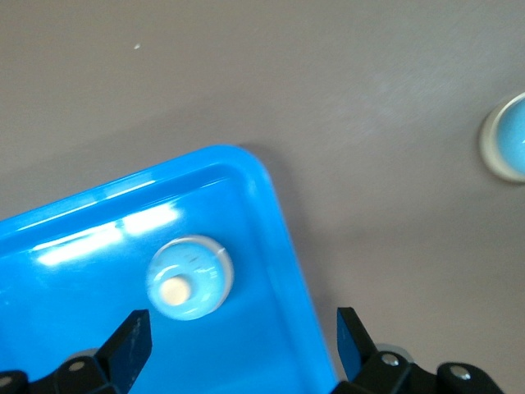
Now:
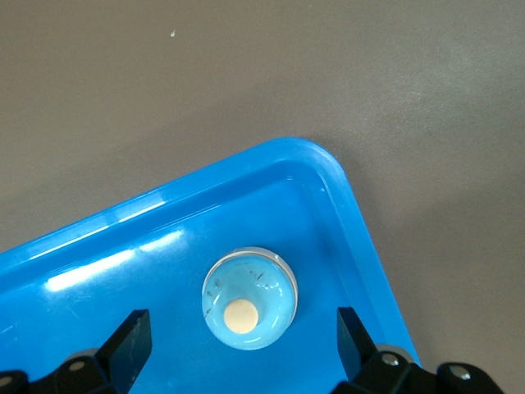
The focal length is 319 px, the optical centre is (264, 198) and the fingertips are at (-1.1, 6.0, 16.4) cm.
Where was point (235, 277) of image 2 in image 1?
[174, 259]
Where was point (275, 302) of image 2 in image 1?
[205, 282]
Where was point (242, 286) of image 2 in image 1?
[178, 267]
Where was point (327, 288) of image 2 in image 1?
[257, 277]
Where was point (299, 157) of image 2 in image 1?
[234, 162]
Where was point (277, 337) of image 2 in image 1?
[208, 312]
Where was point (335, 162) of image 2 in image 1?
[263, 169]
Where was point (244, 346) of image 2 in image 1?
[177, 317]
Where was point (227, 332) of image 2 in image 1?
[163, 304]
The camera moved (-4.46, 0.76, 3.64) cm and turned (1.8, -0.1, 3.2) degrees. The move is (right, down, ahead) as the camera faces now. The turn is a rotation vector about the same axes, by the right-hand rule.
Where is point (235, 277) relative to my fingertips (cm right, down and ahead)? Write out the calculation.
Same point in image 1: (174, 259)
Lens distortion: small
Without the rotation = (174, 259) rotated by (-1.8, 0.1, -3.2) degrees = (178, 274)
Parallax in x = 178 - 235 = -57 px
Pixels from centre = 178 - 264 = -86 px
Depth = (focal length * move right - pixels from centre * move ahead) / parallax = (319 * (-4.46) - (-86) * 3.64) / (-57) = (-1422.74 - (-313.04)) / (-57) = -1109.7 / (-57) = 19.5 cm
Right of the camera = (x - centre x) * depth / focal length = (235 - 264) * 19.5 / 319 = -1.8 cm
Down from the camera = (y - centre y) * depth / focal length = (277 - 198) * 19.5 / 319 = 4.8 cm
Offset = (right, down, depth) - fingertips = (-1.8, 4.8, 19.5) - (-1.1, 6.0, 16.4) = (-0.7, -1.2, 3.1) cm
Is that point where the fingertips would close? no
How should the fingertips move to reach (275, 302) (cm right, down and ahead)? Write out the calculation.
Same point in image 1: (205, 282)
Lens distortion: small
Without the rotation = (205, 282) rotated by (-1.8, 0.1, -3.2) degrees = (210, 296)
Parallax in x = 210 - 275 = -65 px
Pixels from centre = 210 - 264 = -54 px
Depth = (focal length * move right - pixels from centre * move ahead) / parallax = (319 * (-4.46) - (-54) * 3.64) / (-65) = (-1422.74 - (-196.56)) / (-65) = -1226.18 / (-65) = 18.9 cm
Right of the camera = (x - centre x) * depth / focal length = (275 - 264) * 18.9 / 319 = 0.7 cm
Down from the camera = (y - centre y) * depth / focal length = (302 - 198) * 18.9 / 319 = 6.2 cm
Offset = (right, down, depth) - fingertips = (0.7, 6.2, 18.9) - (-1.1, 6.0, 16.4) = (1.8, 0.2, 2.5) cm
Is that point where the fingertips would close? no
